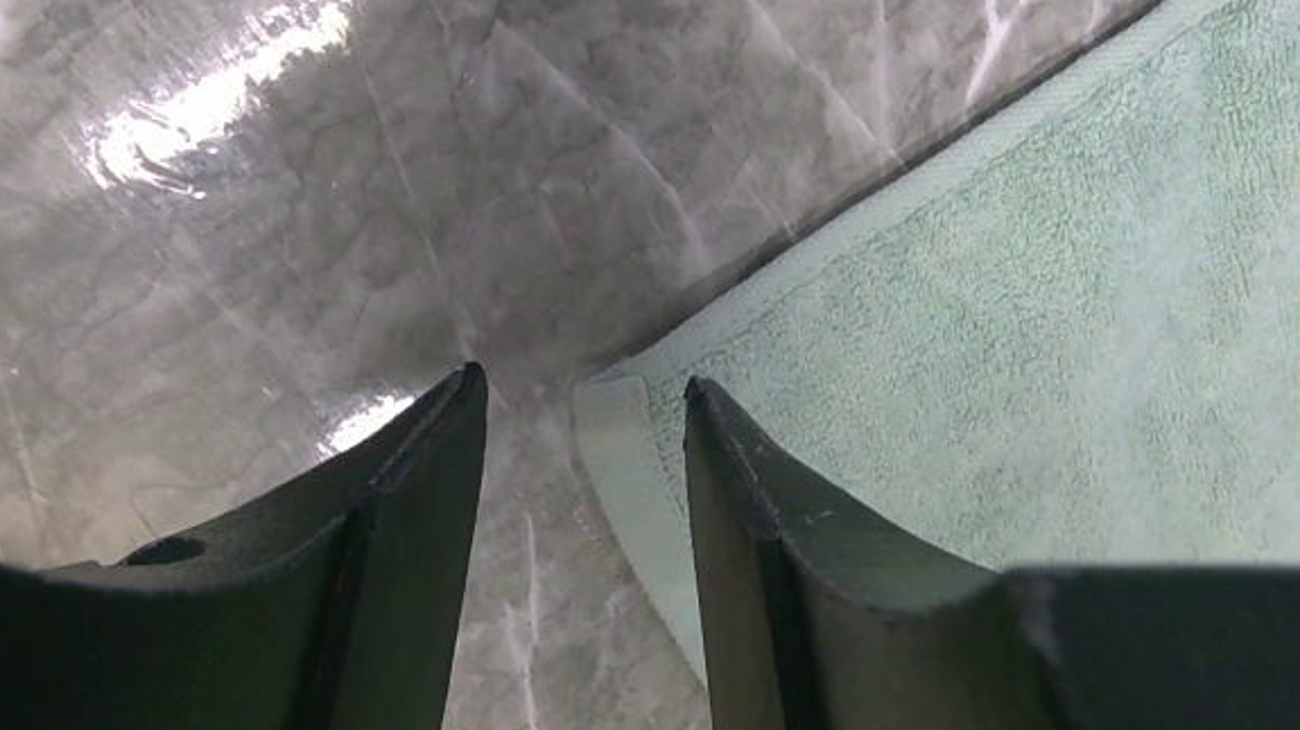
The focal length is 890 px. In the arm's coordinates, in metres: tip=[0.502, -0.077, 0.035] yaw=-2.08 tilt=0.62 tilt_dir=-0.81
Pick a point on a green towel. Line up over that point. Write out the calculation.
Green towel: at (1066, 346)
Spot straight below the gripper: (567, 354)
Gap right in the picture: about 0.109 m
Gap up in the picture: about -0.007 m
Picture right, in the arm's axes = (cos(yaw), sin(yaw)) = (cos(-2.08), sin(-2.08)) = (-0.487, -0.873)
Picture up, in the arm's axes = (-sin(yaw), cos(yaw)) = (0.873, -0.487)
Move = gap right * picture right + gap up * picture up = 0.109 * (-0.487, -0.873) + (-0.007) * (0.873, -0.487) = (-0.059, -0.092) m
New position = tip + move = (0.502, -0.077) + (-0.059, -0.092) = (0.443, -0.169) m
Distance to move = sqrt((-0.059)^2 + (-0.092)^2) = 0.109 m
Lined up already (within 0.02 m)? 0.109 >= 0.02, so no
